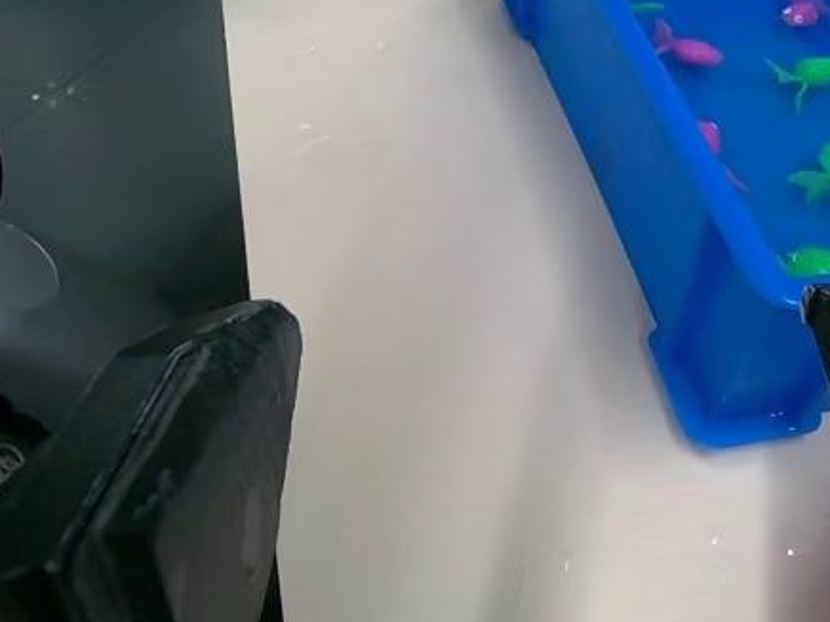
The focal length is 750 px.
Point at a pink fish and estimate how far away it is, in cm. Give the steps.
Pixel: (695, 54)
Opposite edges: (656, 34), (717, 66)
Size in pixels = sqrt((717 - 656)^2 + (66 - 34)^2) = 69 px
Real size ≈ 3.3 cm
Depth = focal length * real size / size in pixels = 750 * 3.3 / 69 = 35.9 cm
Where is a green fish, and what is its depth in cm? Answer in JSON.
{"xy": [813, 73], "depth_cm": 34.4}
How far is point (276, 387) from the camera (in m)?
0.09
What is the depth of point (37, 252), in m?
0.38
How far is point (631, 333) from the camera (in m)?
0.27
